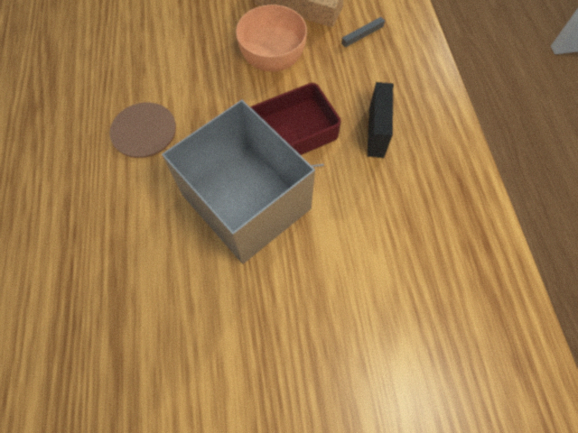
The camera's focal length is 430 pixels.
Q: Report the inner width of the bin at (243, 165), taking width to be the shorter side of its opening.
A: 10.8 cm.
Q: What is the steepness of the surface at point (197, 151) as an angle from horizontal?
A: 90°.
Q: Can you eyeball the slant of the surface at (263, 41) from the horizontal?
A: 0°.
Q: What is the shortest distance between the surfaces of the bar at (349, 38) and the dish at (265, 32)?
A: 5.6 cm.
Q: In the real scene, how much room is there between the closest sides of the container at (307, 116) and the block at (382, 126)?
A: 4.0 cm.
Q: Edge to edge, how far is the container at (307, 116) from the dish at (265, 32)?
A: 5.8 cm.
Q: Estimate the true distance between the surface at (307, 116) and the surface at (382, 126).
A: 11.5 cm.
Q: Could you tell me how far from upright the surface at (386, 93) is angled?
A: 90°.
